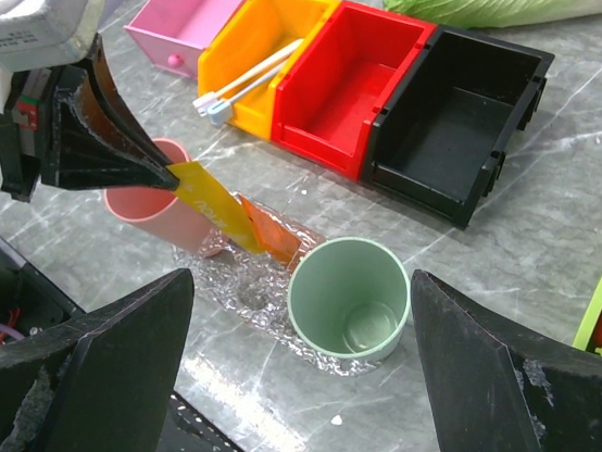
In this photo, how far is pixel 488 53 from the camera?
43.2 cm

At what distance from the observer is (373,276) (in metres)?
0.36

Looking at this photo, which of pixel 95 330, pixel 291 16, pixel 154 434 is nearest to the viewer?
pixel 95 330

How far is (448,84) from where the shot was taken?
493 mm

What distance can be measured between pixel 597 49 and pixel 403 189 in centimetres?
28.7

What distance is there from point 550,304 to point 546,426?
0.38m

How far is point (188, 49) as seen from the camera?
0.55 m

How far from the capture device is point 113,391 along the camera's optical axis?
0.09 metres

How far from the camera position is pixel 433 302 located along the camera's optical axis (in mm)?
119

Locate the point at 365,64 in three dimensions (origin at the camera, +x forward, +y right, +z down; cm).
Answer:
(54.6, 8.3, -20.7)

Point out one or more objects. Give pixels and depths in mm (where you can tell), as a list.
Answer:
- green cup (350, 294): 392 mm
- pink cup (160, 213): 370 mm
- clear speckled tray (236, 289)
- yellow-orange toothpaste (214, 202): 342 mm
- orange toothpaste (274, 229): 349 mm

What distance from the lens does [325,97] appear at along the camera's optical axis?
538mm

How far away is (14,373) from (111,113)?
22.9 centimetres

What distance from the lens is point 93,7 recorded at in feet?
0.60

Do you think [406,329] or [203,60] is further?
[203,60]

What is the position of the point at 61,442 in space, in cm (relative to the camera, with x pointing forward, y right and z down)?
(7.5, -4.2, 3.8)

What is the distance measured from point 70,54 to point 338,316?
0.30 m

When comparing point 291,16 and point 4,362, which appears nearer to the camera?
point 4,362
